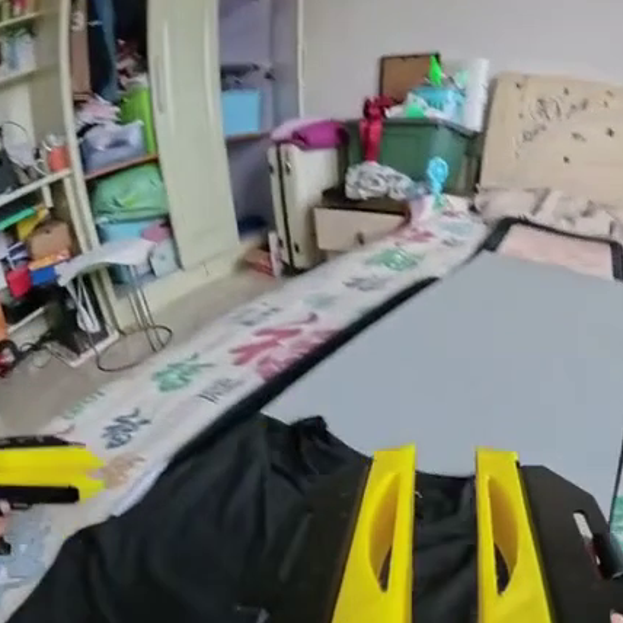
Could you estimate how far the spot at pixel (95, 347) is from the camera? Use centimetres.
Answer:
Roughly 241.6 centimetres.
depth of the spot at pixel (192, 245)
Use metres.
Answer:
Roughly 2.959 metres.
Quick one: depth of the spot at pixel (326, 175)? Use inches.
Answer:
Roughly 98.8 inches.
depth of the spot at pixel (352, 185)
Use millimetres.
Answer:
Roughly 2161 millimetres.
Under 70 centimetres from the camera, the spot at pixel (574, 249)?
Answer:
No.
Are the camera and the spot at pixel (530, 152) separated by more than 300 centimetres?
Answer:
No.
